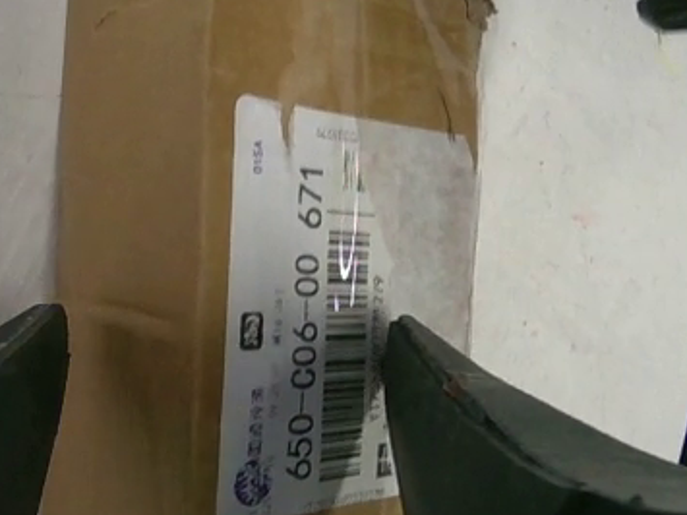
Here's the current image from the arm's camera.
**How do the point at (x=647, y=103) and the point at (x=304, y=388) compare, which is closer to the camera? Use a full sentence.**
In this photo, of the point at (x=647, y=103) and the point at (x=304, y=388), the one closer to the camera is the point at (x=304, y=388).

**what depth is the point at (x=467, y=366) at
Use a full sentence.**
The camera sees the point at (x=467, y=366) at a depth of 11 centimetres.

**Is the point at (x=320, y=91) in excess of 9 centimetres from the lens? Reply YES or NO.**
YES

**How far does the camera sit from the point at (x=374, y=37)? Use a full sentence.**
The camera is separated from the point at (x=374, y=37) by 15 centimetres.

**Estimate depth: the point at (x=297, y=304). Use a full sentence.**
The photo places the point at (x=297, y=304) at a depth of 14 centimetres.

**What's the distance from my viewpoint to the point at (x=587, y=2)? Use a full sentence.**
In this image, the depth of the point at (x=587, y=2) is roughly 32 centimetres.

**how far the point at (x=647, y=103) from the point at (x=467, y=366)
Use a full sentence.**
The distance separating the point at (x=647, y=103) and the point at (x=467, y=366) is roughly 28 centimetres.

